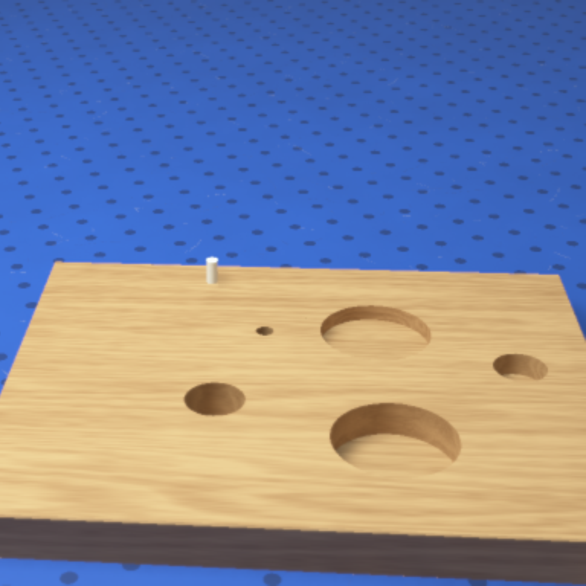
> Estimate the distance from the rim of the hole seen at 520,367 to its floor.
Around 8 mm.
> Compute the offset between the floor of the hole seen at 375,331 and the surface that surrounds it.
Around 6 mm.
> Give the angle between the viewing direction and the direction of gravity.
Around 62 degrees.
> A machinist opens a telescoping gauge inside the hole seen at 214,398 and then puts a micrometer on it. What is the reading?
Around 19 mm.
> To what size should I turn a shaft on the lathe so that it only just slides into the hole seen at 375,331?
Around 38 mm.
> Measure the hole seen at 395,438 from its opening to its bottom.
Around 12 mm.
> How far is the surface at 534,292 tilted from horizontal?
Around 0 degrees.
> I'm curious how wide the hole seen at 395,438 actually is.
Around 39 mm.
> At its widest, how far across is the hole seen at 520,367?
Around 18 mm.
